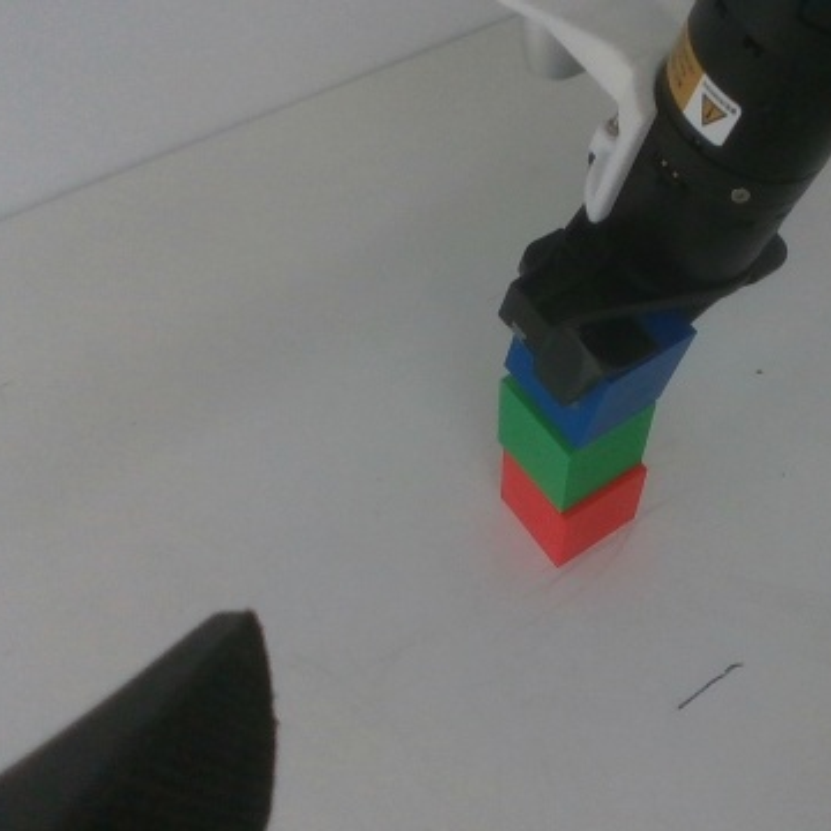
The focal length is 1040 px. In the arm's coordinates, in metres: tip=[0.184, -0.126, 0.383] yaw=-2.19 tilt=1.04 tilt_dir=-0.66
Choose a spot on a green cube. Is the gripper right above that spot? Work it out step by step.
Green cube: pixel (569, 469)
Where the gripper would land: below the picture
Offset right in the picture: about 0.012 m
Offset up in the picture: about 0.207 m
Picture right, in the arm's axes = (cos(yaw), sin(yaw)) = (cos(-2.19), sin(-2.19)) = (-0.580, -0.814)
Picture up, in the arm's axes = (-sin(yaw), cos(yaw)) = (0.814, -0.580)
Move = offset right * picture right + offset up * picture up = 0.012 * (-0.580, -0.814) + 0.207 * (0.814, -0.580) = (0.162, -0.130) m
Goal = tip + move = (0.184, -0.126) + (0.162, -0.130) = (0.346, -0.256) m
Distance to move = sqrt(0.162^2 + (-0.130)^2) = 0.208 m
Lined up (within 0.02 m)? 0.208 >= 0.02, so no
